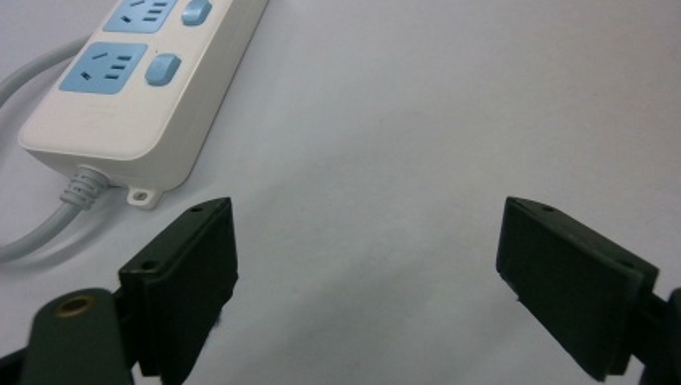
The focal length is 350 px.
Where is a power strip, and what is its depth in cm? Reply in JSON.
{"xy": [119, 122], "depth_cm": 15.0}
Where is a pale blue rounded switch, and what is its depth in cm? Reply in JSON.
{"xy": [161, 69], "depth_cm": 15.9}
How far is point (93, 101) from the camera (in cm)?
15.8
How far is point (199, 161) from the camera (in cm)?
17.2
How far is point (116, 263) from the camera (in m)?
0.150
